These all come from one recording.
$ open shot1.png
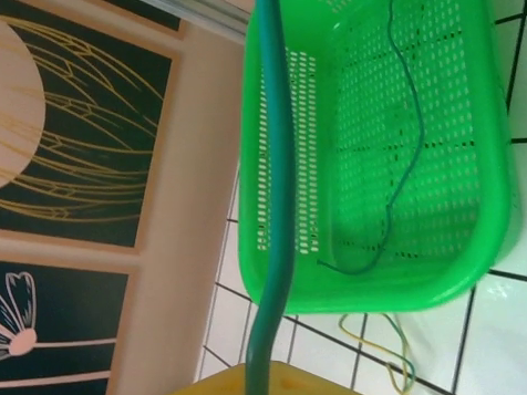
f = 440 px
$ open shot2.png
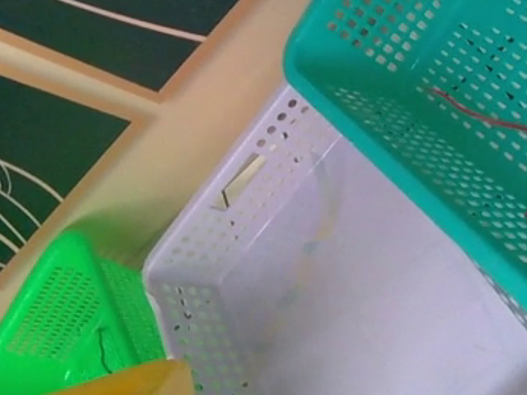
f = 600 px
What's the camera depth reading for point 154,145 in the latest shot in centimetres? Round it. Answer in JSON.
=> {"result_cm": 63}
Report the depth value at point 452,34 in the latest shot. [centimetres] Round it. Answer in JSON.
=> {"result_cm": 48}
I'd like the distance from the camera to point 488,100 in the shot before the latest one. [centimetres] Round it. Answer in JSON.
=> {"result_cm": 25}
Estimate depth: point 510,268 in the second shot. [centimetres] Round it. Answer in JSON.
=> {"result_cm": 29}
